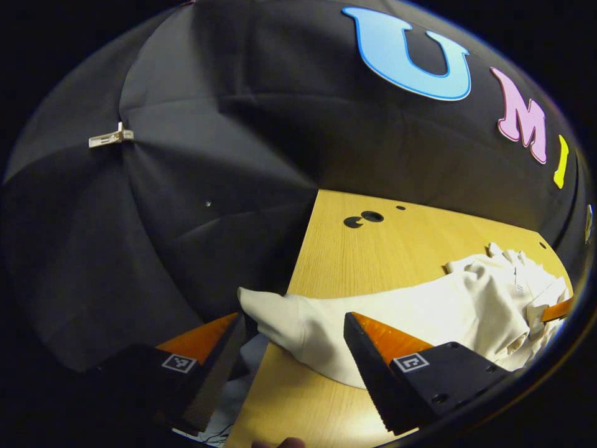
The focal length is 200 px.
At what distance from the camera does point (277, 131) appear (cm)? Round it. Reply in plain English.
Looking through the camera, point (277, 131) is about 41cm away.
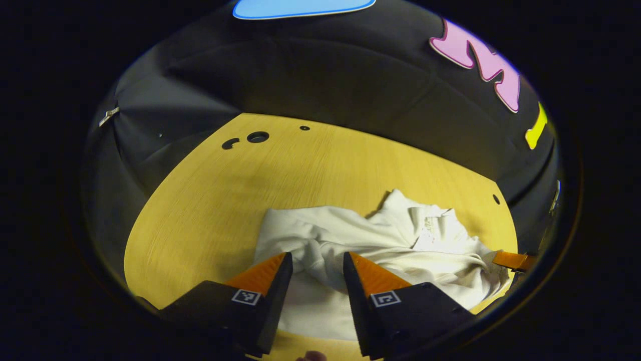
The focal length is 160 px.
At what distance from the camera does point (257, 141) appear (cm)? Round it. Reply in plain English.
Looking through the camera, point (257, 141) is about 34cm away.
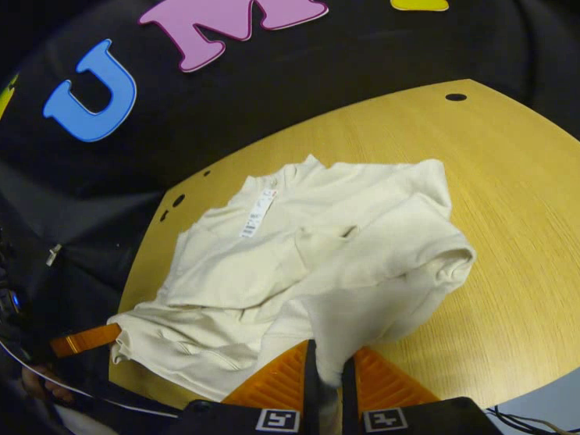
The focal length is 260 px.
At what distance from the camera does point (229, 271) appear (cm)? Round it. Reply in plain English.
Looking through the camera, point (229, 271) is about 32cm away.
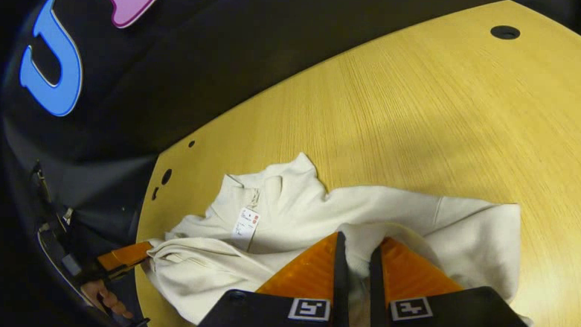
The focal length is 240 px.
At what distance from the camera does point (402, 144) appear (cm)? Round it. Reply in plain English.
Looking through the camera, point (402, 144) is about 26cm away.
